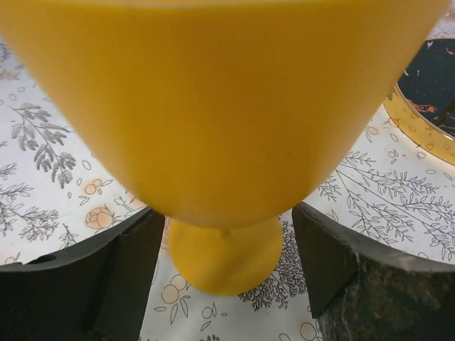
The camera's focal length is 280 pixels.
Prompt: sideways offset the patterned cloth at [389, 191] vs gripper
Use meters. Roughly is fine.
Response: right: 0.12

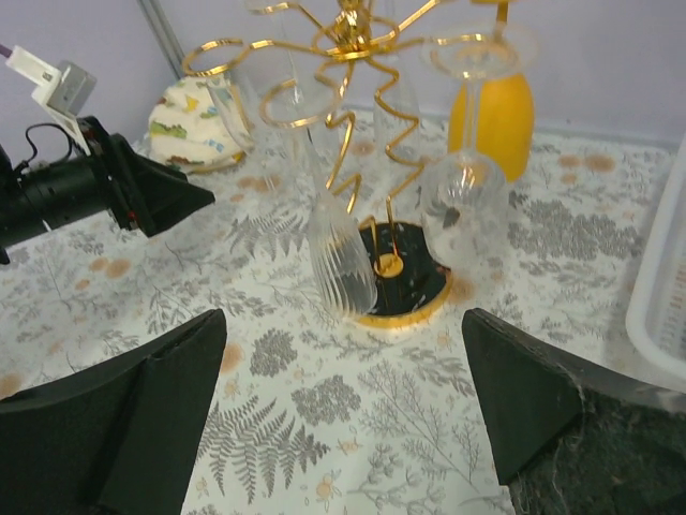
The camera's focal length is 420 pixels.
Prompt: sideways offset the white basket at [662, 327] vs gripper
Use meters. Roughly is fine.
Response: right: 0.32

